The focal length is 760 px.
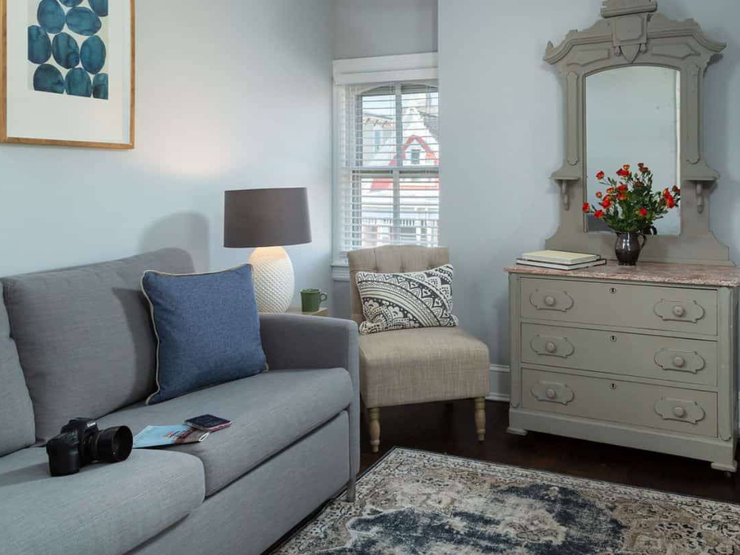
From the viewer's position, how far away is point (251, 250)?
12.7 ft

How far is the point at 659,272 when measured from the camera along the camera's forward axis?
3.22 m

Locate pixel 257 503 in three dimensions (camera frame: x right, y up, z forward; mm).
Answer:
(-334, -672, 2263)

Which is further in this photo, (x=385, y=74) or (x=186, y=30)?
(x=385, y=74)

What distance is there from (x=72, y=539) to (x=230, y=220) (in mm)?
1893

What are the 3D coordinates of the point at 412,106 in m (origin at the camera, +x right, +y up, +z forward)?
(0.25, 1.00, 4.44)

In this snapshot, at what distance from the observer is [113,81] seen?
2.97 metres

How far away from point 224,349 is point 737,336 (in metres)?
2.28

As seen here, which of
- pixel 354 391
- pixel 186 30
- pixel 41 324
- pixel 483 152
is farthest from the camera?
pixel 483 152

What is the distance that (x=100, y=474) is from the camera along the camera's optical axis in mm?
1815

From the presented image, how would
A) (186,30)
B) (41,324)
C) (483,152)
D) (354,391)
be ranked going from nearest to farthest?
(41,324) < (354,391) < (186,30) < (483,152)

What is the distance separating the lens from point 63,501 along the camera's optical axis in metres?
1.66

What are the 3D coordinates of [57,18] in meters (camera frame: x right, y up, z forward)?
(-1.10, 0.91, 2.71)

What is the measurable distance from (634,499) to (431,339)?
44.7 inches

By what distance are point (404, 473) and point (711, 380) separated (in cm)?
129

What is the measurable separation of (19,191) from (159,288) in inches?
23.1

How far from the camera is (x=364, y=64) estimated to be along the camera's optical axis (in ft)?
14.7

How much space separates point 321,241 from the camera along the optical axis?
457 cm

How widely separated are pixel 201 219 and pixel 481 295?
1.56m

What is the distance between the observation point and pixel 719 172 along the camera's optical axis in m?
3.45

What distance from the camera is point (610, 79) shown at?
3.63 meters

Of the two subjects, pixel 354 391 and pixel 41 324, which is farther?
pixel 354 391

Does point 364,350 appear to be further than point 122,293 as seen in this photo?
Yes
